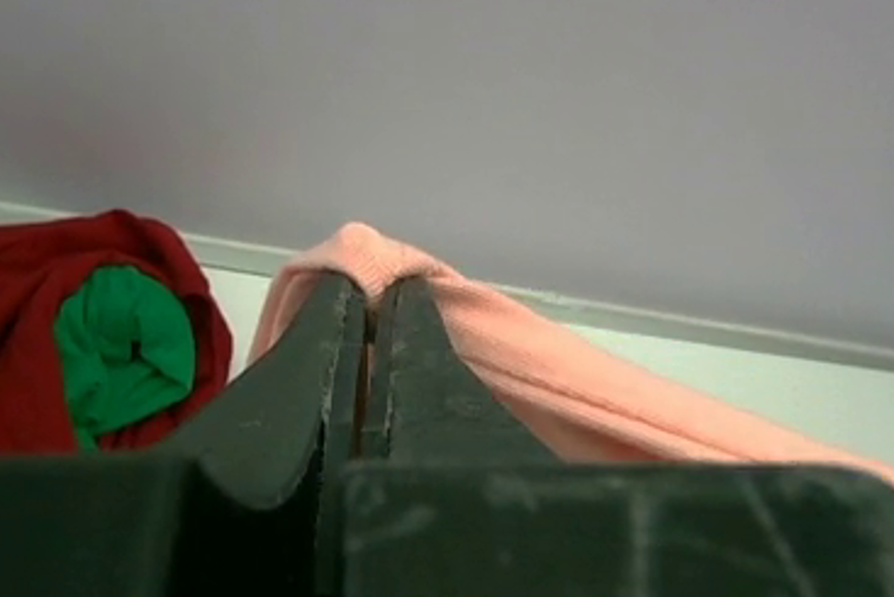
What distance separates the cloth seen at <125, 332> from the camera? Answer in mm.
690 millimetres

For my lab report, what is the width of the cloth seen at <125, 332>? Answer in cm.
9.5 centimetres

